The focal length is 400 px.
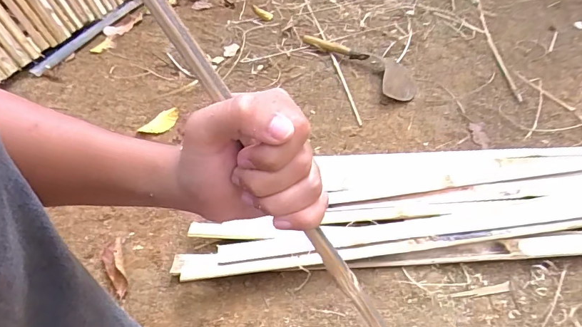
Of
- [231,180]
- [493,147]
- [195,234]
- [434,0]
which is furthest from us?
[434,0]

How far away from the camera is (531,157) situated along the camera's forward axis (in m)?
0.786

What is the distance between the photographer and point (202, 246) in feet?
2.195

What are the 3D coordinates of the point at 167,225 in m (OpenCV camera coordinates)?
(-0.219, 0.110, 0.718)

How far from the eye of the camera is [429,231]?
0.654 m

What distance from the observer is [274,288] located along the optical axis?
616 mm

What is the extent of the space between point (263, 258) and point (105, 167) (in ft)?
1.216

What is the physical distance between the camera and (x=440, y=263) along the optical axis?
2.050ft

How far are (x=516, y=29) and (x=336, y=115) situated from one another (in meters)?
0.699

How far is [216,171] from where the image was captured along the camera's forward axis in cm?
23.5

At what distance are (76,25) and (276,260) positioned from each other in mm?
1061

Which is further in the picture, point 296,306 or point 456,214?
point 456,214

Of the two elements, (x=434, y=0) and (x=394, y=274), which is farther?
(x=434, y=0)

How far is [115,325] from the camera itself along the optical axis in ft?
1.175

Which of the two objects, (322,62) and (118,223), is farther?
(322,62)

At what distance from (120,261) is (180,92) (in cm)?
48.8

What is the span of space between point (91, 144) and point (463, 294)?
0.542 meters

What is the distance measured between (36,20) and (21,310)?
1113 millimetres

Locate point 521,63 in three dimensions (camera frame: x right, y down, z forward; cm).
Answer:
(60.6, -26.2, 106.4)

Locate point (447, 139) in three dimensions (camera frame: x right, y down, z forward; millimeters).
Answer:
(329, -49, 850)

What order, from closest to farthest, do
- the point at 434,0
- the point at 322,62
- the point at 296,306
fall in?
the point at 296,306 → the point at 322,62 → the point at 434,0

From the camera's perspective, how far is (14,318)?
0.255 metres

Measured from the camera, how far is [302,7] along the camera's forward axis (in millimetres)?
1321
